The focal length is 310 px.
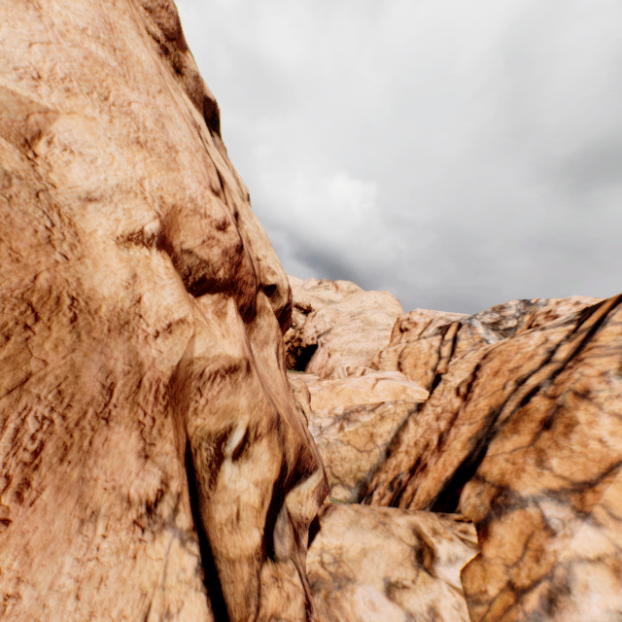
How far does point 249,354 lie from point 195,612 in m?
2.94

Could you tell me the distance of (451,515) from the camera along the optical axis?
25.2 ft

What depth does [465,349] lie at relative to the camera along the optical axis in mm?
21812

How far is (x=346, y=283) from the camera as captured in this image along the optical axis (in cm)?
6450

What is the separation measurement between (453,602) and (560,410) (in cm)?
506

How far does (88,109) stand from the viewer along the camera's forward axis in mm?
3289

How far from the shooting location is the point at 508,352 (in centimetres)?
1313

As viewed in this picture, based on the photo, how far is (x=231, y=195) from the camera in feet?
25.1

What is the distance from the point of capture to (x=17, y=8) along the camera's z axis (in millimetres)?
2926

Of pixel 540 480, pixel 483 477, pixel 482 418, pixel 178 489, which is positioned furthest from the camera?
pixel 482 418

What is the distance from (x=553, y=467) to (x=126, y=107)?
1007cm

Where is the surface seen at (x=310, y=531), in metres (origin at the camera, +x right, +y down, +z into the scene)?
(-0.01, 5.43, 7.67)

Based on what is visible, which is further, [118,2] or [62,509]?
[118,2]

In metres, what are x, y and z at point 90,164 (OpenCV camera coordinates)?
(-2.20, -1.46, 3.10)

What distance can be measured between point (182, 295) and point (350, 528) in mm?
7206

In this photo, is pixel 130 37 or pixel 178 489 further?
pixel 130 37

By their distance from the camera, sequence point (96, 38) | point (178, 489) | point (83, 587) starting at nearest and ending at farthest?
point (83, 587), point (178, 489), point (96, 38)

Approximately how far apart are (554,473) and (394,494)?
706 cm

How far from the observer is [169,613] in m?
2.33

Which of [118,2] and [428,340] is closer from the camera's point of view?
[118,2]

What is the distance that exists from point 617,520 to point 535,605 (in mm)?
2009

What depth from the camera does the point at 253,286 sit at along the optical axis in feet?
20.1

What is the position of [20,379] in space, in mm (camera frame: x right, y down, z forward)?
(-1764, 417, 1891)
